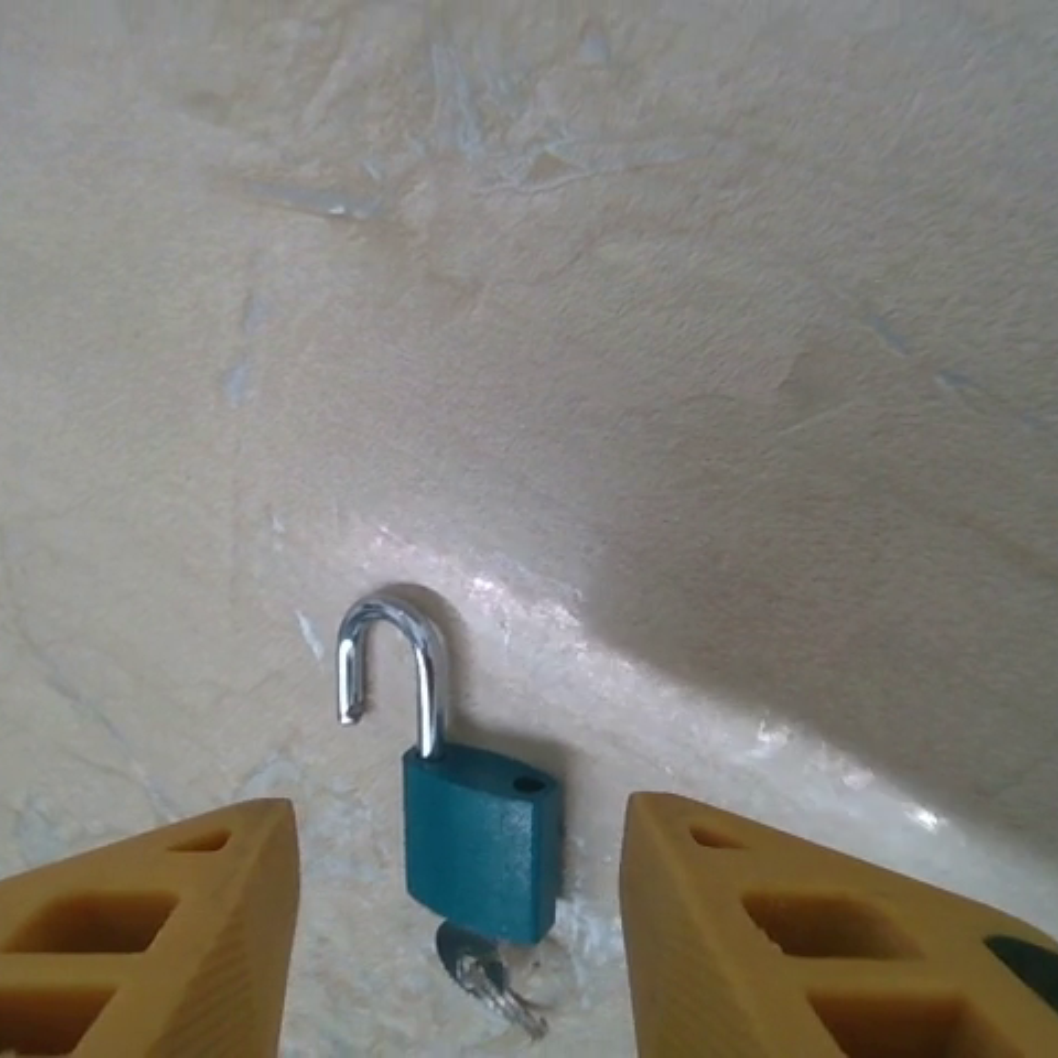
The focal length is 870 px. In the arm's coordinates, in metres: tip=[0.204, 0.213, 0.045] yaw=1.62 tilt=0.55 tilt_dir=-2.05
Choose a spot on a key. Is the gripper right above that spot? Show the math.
Key: pixel (494, 981)
Where the gripper would land: (581, 712)
Error right in the image ~ -0.015 m
Error up in the image ~ -0.051 m
Image right, in the arm's axes = (cos(yaw), sin(yaw)) = (cos(1.62), sin(1.62)) = (-0.049, 0.999)
Image up, in the arm's axes = (-sin(yaw), cos(yaw)) = (-0.999, -0.049)
Move = error right * image right + error up * image up = -0.015 * (-0.049, 0.999) + (-0.051) * (-0.999, -0.049) = (0.052, -0.012) m
New position = tip + move = (0.204, 0.213) + (0.052, -0.012) = (0.256, 0.201) m
Distance to move = sqrt(0.052**2 + (-0.012)**2) = 0.053 m
Lined up (within 0.02 m)? 0.053 >= 0.02, so no
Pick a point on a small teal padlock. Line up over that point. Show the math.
Small teal padlock: pixel (483, 838)
Where the gripper would land: (581, 712)
Error right in the image ~ -0.011 m
Error up in the image ~ -0.018 m
Image right, in the arm's axes = (cos(yaw), sin(yaw)) = (cos(1.62), sin(1.62)) = (-0.049, 0.999)
Image up, in the arm's axes = (-sin(yaw), cos(yaw)) = (-0.999, -0.049)
Move = error right * image right + error up * image up = -0.011 * (-0.049, 0.999) + (-0.018) * (-0.999, -0.049) = (0.019, -0.010) m
New position = tip + move = (0.204, 0.213) + (0.019, -0.010) = (0.223, 0.203) m
Distance to move = sqrt(0.019**2 + (-0.010)**2) = 0.021 m
Lined up already (within 0.02 m)? 0.021 >= 0.02, so no
